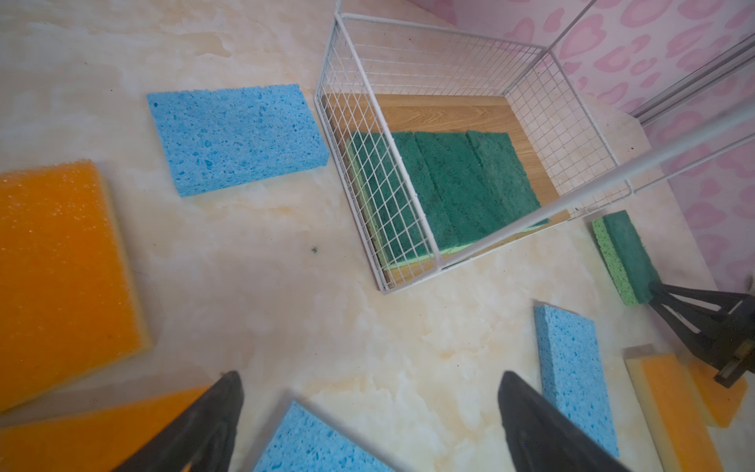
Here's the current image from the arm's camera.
Suppose the blue sponge at x=315, y=445 is moved to where the green sponge at x=625, y=253 now sits. Which way does it go in the image, left or right?
right

If this image is rotated 90 degrees counterclockwise, would the green sponge at x=625, y=253 end up below or above the gripper?
above

If a flash went off at the camera, which object would its light reach last, the green sponge at x=625, y=253 or the blue sponge at x=315, y=445?
the green sponge

Suppose the green sponge at x=625, y=253 and the blue sponge at x=315, y=445 were shifted, keeping their distances from the camera, so it looked straight through both. Which would be at the back, the green sponge at x=625, y=253 or the blue sponge at x=315, y=445?
the green sponge

